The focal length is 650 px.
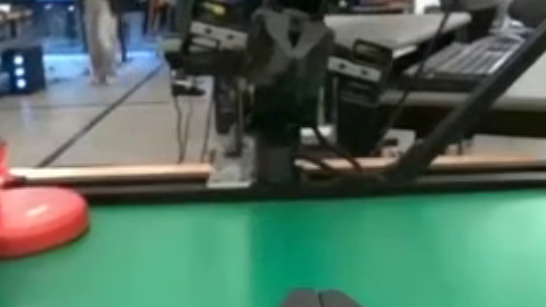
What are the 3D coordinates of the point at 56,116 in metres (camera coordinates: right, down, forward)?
(-1.708, -0.286, 5.092)

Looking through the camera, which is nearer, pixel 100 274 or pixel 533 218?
pixel 100 274

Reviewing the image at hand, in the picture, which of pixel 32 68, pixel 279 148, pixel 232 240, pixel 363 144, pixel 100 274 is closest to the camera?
pixel 100 274

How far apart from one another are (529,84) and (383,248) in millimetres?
520

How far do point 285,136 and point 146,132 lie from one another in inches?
158.58

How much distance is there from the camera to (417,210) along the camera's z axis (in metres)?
0.695

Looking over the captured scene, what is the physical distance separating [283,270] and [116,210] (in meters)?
0.251

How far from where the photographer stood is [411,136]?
1.061 meters

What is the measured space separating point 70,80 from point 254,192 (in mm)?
5487

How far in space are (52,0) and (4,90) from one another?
2.923ft

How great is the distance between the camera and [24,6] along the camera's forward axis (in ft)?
17.850

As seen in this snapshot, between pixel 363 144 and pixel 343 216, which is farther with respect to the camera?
pixel 363 144

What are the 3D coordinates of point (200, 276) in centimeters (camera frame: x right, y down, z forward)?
(-6.3, 10.7, 55.4)

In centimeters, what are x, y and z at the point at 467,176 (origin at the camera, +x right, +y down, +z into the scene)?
(23.1, 2.8, 77.6)

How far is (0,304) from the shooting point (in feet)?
1.679

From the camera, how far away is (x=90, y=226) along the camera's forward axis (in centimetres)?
67.9

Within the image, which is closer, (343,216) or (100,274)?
(100,274)

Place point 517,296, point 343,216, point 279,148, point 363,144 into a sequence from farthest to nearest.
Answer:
point 363,144
point 279,148
point 343,216
point 517,296

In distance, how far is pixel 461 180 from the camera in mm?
757

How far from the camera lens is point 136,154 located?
407.0 cm

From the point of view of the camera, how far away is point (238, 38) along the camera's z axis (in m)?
0.575

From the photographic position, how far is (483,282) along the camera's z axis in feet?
1.720

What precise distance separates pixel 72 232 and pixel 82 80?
553.1 cm
